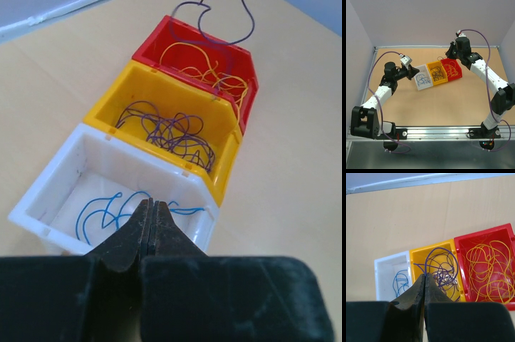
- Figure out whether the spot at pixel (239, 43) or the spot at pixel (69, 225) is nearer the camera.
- It looks like the spot at pixel (69, 225) is nearer.
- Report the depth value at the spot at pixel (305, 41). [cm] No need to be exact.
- It's 62 centimeters away.
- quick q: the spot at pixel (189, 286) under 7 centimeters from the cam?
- Yes.
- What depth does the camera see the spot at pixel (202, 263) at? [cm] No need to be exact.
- 3 centimeters or so.
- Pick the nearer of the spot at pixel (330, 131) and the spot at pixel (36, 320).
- The spot at pixel (36, 320), I think.
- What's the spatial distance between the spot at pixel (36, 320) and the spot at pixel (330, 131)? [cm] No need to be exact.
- Close to 55 centimeters.
